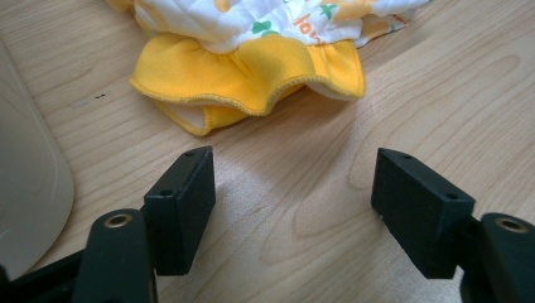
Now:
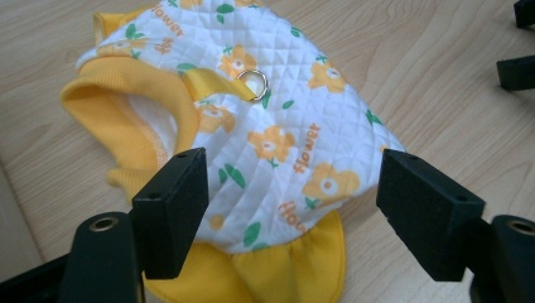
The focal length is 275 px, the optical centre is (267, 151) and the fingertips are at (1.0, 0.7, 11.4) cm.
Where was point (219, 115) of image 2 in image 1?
out of view
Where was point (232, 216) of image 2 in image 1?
[240, 6]
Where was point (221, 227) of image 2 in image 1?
[227, 11]
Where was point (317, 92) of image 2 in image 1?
out of view
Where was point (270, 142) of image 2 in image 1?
out of view
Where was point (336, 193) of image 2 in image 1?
[354, 2]
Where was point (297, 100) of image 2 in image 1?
out of view
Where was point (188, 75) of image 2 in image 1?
out of view
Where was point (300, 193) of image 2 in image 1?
[315, 5]
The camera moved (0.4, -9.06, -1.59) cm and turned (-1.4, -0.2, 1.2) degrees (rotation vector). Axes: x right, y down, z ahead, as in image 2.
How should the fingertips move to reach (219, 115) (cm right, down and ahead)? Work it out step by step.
Match in image 1: out of view, so can't triangulate
Depth by eye ≈ 14.1 cm
Right of the camera = (x − centre x) × depth ÷ focal length = (219 − 267) × 14.1 ÷ 275 = -2.5 cm
Down from the camera = (y − centre y) × depth ÷ focal length = (115 − 151) × 14.1 ÷ 275 = -1.8 cm
From the fingertips = (right, down, depth) − fingertips = (-2.5, -1.8, 14.1) − (1.0, 0.7, 11.4) = (-3.5, -2.5, 2.7) cm
If I closed now, would that point be between the fingertips? no
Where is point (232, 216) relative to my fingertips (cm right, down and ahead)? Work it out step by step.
Match in image 1: (240, 6)
Lens distortion: small
With the camera's turn undone = (240, 6) rotated by (1.4, 0.2, -1.2) degrees = (237, -2)
Disparity in y = -2 − 216 = -218 px
Pixels from centre = -2 − 151 = -153 px
Depth = (focal length × move down − pixels from centre × move ahead) ÷ disparity = (275 × (-9.06) − (-153) × (-1.59)) ÷ (-218) = (-2491.5 − 243.27) ÷ (-218) = -2734.77 ÷ (-218) = 12.5 cm
Right of the camera = (x − centre x) × depth ÷ focal length = (232 − 267) × 12.5 ÷ 275 = -1.6 cm
Down from the camera = (y − centre y) × depth ÷ focal length = (216 − 151) × 12.5 ÷ 275 = 3.0 cm
From the fingertips = (right, down, depth) − fingertips = (-1.6, 3.0, 12.5) − (1.0, 0.7, 11.4) = (-2.6, 2.3, 1.1) cm
If I closed now, would that point be between the fingertips? no
